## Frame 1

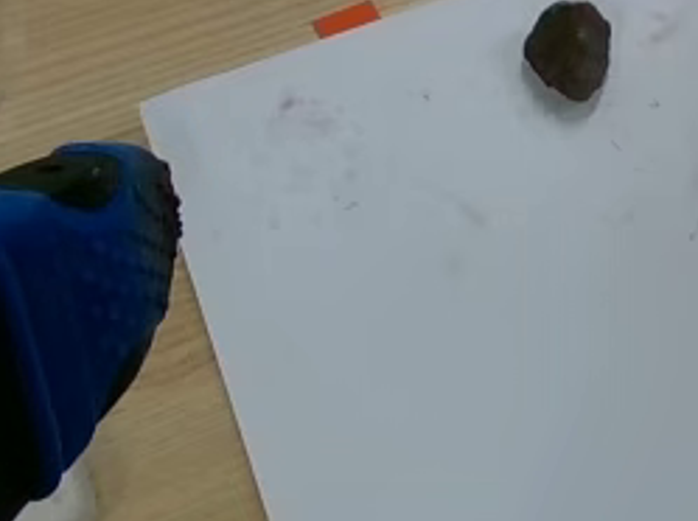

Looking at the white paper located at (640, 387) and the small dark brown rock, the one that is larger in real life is the white paper.
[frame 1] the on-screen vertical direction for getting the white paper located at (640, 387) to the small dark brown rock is up
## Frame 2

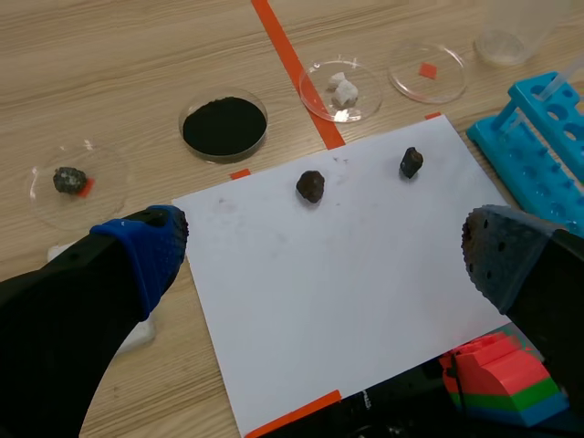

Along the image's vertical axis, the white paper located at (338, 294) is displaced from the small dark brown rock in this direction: down.
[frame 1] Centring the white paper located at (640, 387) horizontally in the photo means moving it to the left.
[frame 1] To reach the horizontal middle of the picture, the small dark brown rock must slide left.
